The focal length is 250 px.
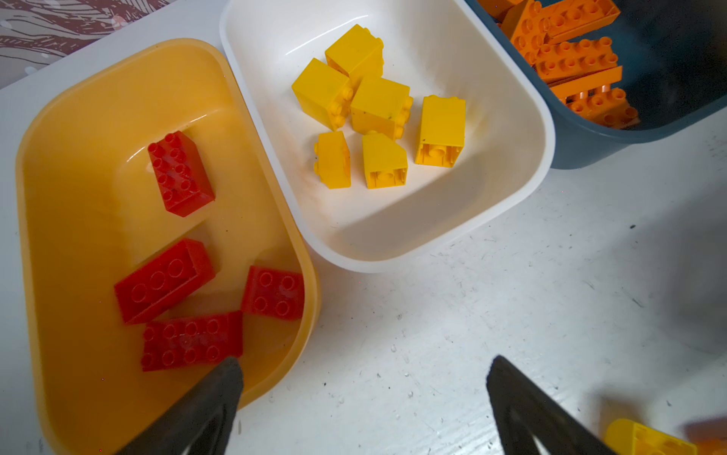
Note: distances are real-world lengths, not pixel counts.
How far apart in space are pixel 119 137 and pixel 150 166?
1.34 inches

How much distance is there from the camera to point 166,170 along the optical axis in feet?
0.708

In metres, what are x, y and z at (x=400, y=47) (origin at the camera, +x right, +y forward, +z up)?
(0.037, 0.243, 0.156)

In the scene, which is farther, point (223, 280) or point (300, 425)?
point (223, 280)

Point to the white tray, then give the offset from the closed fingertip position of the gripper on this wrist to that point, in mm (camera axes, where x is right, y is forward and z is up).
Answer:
[491, 157], offset (102, 105, 98)

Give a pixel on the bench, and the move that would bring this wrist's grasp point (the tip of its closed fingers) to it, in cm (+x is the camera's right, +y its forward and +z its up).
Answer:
[511, 295], offset (11.1, 9.3, 0.0)

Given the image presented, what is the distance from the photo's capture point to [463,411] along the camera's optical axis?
17.3 centimetres

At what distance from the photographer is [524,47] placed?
0.667 feet

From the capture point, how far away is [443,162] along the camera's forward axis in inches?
8.33

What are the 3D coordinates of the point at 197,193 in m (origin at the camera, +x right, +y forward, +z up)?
(-0.135, 0.209, 0.022)

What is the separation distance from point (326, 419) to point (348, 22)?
1.051ft

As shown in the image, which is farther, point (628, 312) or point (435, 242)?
point (628, 312)

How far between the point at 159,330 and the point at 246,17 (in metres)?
0.239

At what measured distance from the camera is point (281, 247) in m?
0.209

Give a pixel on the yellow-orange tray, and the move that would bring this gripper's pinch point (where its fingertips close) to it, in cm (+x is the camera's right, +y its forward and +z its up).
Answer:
[78, 157], offset (-23.8, 11.8, 10.1)

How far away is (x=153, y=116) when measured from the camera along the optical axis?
233 millimetres

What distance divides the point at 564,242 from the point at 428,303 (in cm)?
11.3

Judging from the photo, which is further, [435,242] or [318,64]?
[318,64]

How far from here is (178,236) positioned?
8.68 inches

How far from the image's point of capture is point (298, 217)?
0.147m
